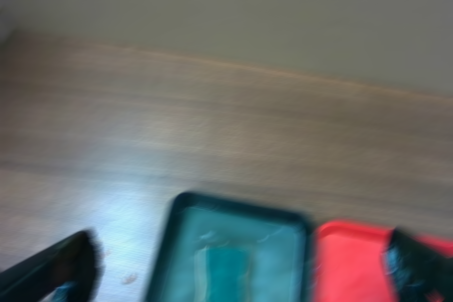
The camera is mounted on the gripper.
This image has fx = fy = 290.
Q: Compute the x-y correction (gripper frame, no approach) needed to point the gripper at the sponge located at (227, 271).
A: left: 0.017 meters and down: 0.216 meters
